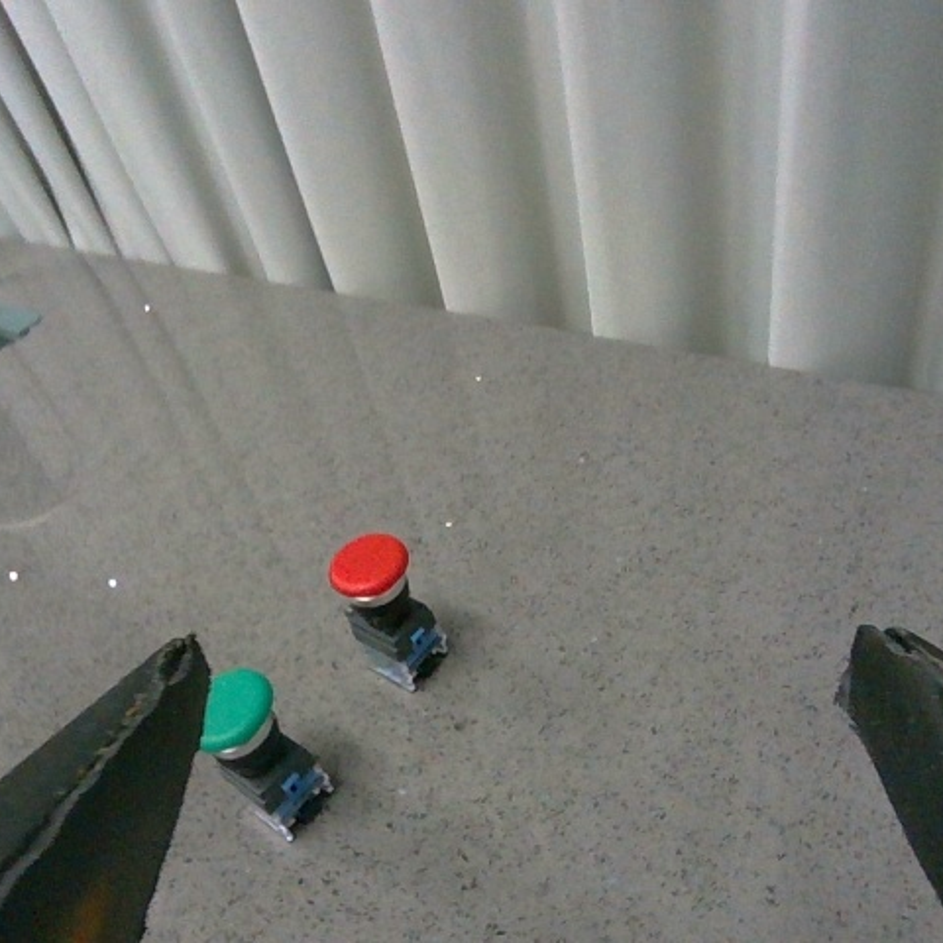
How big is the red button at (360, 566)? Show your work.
Actual size ≈ 3.5 cm
Endpoints: (331, 566), (405, 566)
Size in pixels = 405 − 331 = 74 px
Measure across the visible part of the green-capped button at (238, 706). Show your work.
Actual size ≈ 3.3 cm
Endpoints: (232, 747), (245, 668)
Size in pixels = √((245 − 232)² + (747 − 668)²) = 80 px
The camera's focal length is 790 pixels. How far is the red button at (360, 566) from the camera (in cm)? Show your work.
Distance = focal length × actual size / size in pixels = 790 × 3.5 / 74 = 37.4 cm
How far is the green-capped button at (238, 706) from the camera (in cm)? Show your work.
Distance = focal length × actual size / size in pixels = 790 × 3.3 / 80 = 32.6 cm
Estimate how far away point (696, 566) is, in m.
0.414
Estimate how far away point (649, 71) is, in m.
0.479
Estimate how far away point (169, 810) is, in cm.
8.8
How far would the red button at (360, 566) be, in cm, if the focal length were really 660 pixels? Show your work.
Distance = focal length × actual size / size in pixels = 660 × 3.5 / 74 = 31.2 cm
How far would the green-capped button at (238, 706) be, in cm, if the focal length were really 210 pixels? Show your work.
Distance = focal length × actual size / size in pixels = 210 × 3.3 / 80 = 8.7 cm
